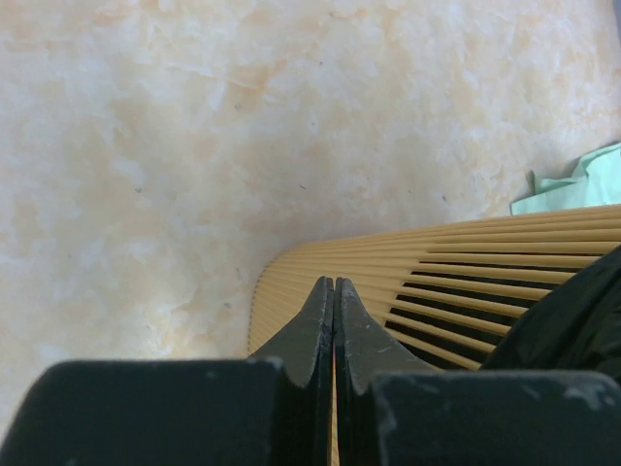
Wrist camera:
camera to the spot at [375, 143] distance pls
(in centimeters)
39.3 centimeters
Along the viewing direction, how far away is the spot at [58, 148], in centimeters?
29.2 centimeters
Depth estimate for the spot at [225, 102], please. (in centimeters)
33.7 centimeters
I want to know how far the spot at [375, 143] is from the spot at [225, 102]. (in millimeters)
141 millimeters
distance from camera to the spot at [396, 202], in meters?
0.403 meters
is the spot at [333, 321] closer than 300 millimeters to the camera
Yes
